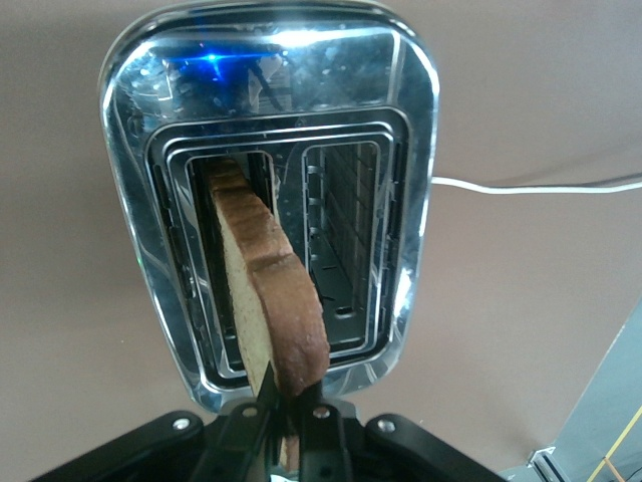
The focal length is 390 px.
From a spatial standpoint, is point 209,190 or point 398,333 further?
point 398,333

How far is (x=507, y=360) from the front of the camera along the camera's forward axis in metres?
0.637

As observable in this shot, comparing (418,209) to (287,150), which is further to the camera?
(418,209)

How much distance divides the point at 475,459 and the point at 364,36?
0.897m

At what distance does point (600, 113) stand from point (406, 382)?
1.434 ft

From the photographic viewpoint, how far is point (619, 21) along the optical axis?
0.375 meters

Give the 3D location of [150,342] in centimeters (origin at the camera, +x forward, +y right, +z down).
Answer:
(44.2, -19.8, 11.5)

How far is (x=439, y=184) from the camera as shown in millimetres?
423

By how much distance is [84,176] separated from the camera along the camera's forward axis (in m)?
0.332

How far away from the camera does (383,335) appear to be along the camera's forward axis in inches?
10.45

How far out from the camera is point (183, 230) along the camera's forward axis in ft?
0.609

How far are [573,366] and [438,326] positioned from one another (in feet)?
1.116

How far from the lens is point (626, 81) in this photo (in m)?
0.411

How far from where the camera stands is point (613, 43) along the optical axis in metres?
0.385

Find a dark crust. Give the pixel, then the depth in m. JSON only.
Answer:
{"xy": [286, 302], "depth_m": 0.129}

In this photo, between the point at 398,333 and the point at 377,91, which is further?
the point at 398,333

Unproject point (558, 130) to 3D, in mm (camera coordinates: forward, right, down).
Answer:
(423, 258, -124)

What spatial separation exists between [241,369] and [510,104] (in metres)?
0.360
